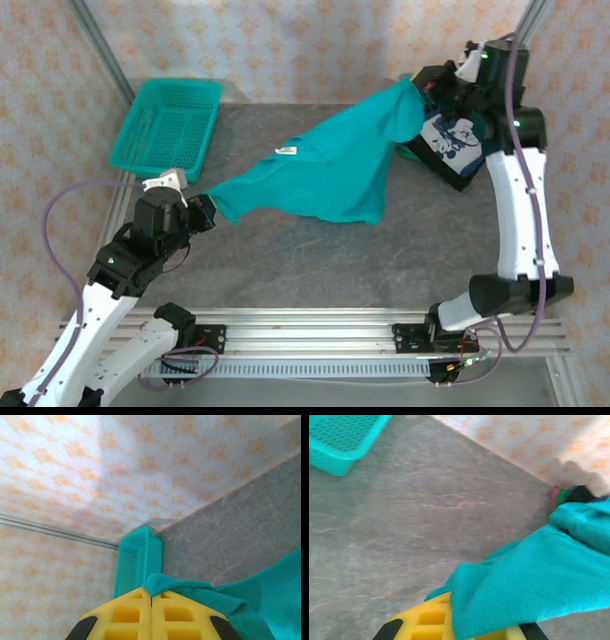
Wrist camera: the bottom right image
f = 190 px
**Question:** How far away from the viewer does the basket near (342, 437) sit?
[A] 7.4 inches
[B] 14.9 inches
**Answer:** B

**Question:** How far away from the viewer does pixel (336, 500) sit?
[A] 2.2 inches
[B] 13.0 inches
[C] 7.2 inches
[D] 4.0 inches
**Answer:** B

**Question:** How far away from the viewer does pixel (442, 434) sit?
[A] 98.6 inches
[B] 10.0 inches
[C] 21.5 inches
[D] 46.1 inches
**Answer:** C

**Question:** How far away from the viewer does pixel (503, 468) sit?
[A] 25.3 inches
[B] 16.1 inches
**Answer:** A

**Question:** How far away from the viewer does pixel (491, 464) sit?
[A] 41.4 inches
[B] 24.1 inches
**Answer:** B

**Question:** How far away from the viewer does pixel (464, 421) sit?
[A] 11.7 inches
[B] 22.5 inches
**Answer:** B

